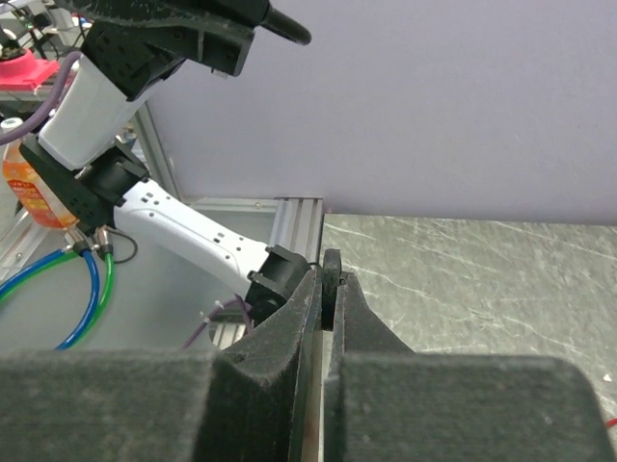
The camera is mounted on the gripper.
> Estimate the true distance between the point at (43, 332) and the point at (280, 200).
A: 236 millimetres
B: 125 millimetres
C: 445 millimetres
C
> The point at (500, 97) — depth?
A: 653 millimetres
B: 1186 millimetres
A
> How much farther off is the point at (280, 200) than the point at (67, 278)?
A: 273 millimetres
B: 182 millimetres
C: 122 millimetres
C
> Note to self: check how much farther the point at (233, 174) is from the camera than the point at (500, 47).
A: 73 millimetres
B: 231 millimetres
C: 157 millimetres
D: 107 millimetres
B
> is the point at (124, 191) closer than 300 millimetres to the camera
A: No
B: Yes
A
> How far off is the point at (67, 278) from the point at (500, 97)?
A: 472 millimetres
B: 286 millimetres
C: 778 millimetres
C
